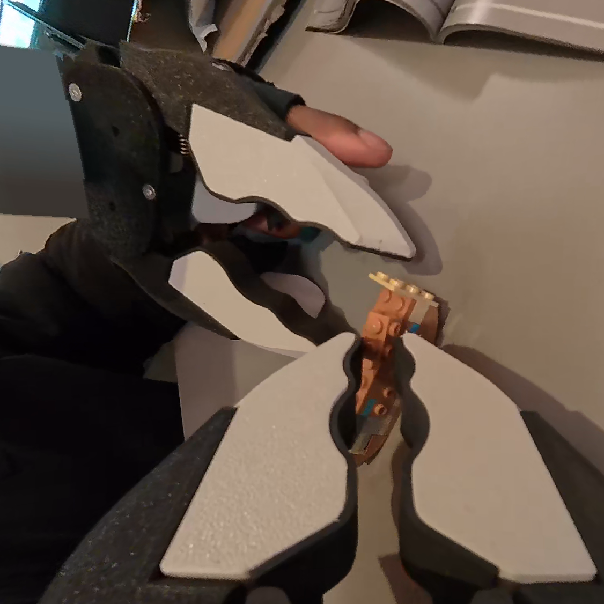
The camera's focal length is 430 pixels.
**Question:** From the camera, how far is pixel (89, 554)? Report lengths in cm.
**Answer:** 6.6 cm

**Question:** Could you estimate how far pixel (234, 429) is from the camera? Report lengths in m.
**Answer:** 0.089 m

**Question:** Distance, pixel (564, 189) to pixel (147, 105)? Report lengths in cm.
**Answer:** 14.9 cm

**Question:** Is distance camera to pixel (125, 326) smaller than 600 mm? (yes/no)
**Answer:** yes

